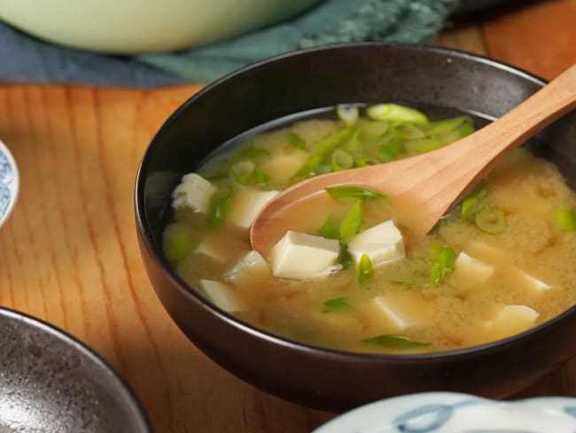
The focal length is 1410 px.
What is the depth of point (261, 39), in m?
0.472
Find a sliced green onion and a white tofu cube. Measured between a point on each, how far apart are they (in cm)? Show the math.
Sliced green onion: at (394, 342), depth ≈ 34.1 cm
White tofu cube: at (304, 256), depth ≈ 35.8 cm
Difference across the image ≈ 2.9 cm
Depth difference = 35.8 - 34.1 = 1.7 cm
Distance = √(difference across the image² + depth difference²) = √(2.9² + 1.7²) = 3.4 cm
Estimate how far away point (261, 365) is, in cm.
32.4
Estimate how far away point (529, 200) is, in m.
0.389
